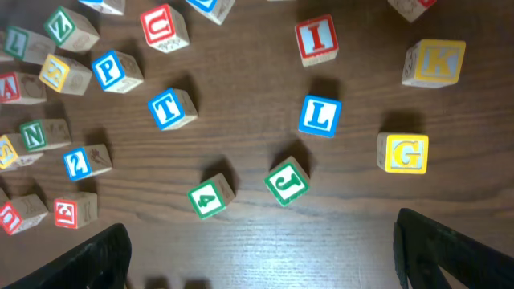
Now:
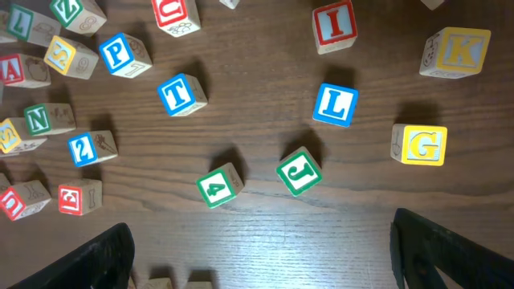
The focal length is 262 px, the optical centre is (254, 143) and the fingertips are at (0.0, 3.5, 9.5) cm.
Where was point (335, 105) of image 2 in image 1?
[319, 116]
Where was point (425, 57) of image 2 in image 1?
[406, 68]
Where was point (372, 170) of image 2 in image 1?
[359, 179]
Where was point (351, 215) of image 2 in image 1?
[340, 223]
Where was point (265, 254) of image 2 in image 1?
[258, 264]
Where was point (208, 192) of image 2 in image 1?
[199, 203]
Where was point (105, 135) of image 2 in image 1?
[99, 149]
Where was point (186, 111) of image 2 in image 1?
[176, 125]
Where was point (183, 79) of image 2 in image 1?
[172, 93]
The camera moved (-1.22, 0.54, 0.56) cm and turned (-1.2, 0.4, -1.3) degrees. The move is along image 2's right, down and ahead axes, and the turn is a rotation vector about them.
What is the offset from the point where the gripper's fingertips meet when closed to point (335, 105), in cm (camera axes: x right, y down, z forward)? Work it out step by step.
In image 1: (319, 116)
Lens distortion: small
Corrected for the turn = (319, 116) rotated by (1.2, -0.4, 1.3) degrees = (318, 112)
Shift in x = 318 - 335 = -17 px
Pixels from centre = 318 - 254 = 64 px
Depth = (focal length × move right - pixels from centre × move ahead) / shift = (262 × (-1.22) - 64 × 0.56) / (-17) = (-319.64 - 35.84) / (-17) = -355.48 / (-17) = 20.9 cm
Right of the camera = (x - centre x) × depth / focal length = (335 - 254) × 20.9 / 262 = 6.5 cm
Down from the camera = (y - centre y) × depth / focal length = (105 - 143) × 20.9 / 262 = -3.0 cm
From the fingertips = (right, down, depth) - fingertips = (6.5, -3.0, 20.9) - (0.0, 3.5, 9.5) = (6.5, -6.5, 11.4) cm
If I closed now, would that point be between the fingertips? no
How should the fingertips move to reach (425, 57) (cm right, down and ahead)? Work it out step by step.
In image 1: (406, 68)
Lens distortion: small
Corrected for the turn = (406, 68) rotated by (1.2, -0.4, 1.3) degrees = (406, 66)
Shift in x = 406 - 425 = -19 px
Pixels from centre = 406 - 254 = 152 px
Depth = (focal length × move right - pixels from centre × move ahead) / shift = (262 × (-1.22) - 152 × 0.56) / (-19) = (-319.64 - 85.12) / (-19) = -404.76 / (-19) = 21.3 cm
Right of the camera ≈ 14.1 cm
Down from the camera ≈ -7.1 cm
From the fingertips = (right, down, depth) - fingertips = (14.1, -7.1, 21.3) - (0.0, 3.5, 9.5) = (14.1, -10.6, 11.8) cm
If I closed now, would that point be between the fingertips? no
